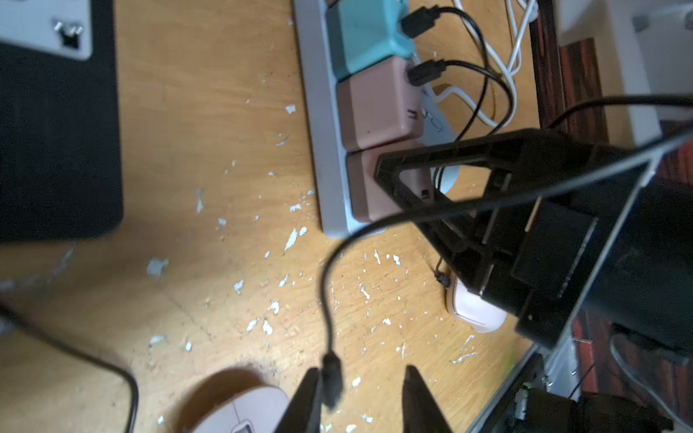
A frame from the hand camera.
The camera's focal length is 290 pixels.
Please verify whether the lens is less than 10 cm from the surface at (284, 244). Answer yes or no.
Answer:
no
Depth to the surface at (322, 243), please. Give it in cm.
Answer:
around 20.6 cm
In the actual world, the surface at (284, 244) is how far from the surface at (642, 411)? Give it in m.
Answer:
around 0.400 m
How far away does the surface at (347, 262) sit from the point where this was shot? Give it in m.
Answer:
around 0.221 m
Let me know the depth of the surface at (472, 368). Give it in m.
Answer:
around 0.330 m
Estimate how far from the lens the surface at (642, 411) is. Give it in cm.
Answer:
around 28.9 cm
